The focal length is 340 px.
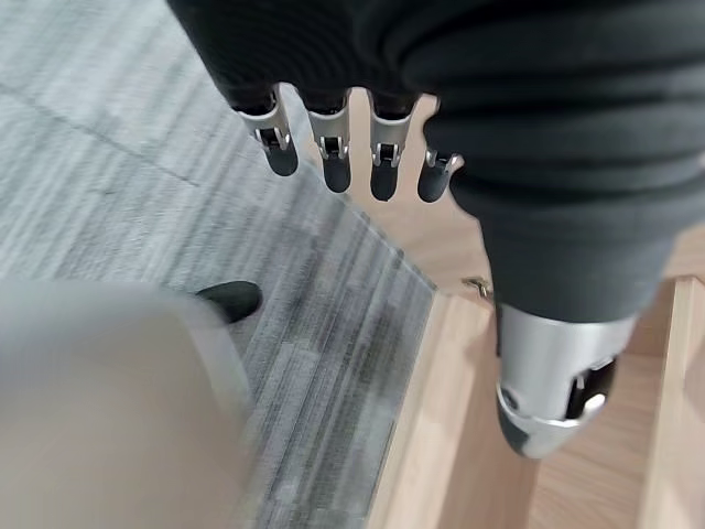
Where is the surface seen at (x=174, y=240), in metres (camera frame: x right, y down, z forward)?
(-0.303, -0.069, 0.566)

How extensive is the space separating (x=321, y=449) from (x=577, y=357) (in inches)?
26.02

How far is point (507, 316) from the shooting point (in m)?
0.080

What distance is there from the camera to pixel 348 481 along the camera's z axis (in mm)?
674

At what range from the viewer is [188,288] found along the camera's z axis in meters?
0.571

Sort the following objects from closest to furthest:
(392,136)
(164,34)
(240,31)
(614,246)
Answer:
(614,246) → (240,31) → (392,136) → (164,34)

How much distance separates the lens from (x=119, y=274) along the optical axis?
52.9 cm

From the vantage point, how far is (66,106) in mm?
515

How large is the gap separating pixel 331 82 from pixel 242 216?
1.864ft

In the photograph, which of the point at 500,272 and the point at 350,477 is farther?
the point at 350,477

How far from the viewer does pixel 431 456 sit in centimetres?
67.4

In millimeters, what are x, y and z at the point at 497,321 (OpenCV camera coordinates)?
(34, 9, 87)

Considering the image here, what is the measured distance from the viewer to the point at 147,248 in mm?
547

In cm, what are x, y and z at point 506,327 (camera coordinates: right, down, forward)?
(3.4, 1.0, 8.3)

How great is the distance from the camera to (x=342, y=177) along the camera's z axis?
8.02 inches

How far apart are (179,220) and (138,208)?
5.8 centimetres

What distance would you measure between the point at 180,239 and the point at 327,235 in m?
0.260

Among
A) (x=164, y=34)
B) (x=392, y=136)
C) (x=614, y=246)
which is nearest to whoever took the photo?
(x=614, y=246)

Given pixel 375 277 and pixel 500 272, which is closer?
pixel 500 272

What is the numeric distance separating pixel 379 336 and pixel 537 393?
65.0 centimetres

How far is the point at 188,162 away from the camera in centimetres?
58.4

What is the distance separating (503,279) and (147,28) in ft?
2.475

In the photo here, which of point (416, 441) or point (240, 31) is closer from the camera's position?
point (240, 31)
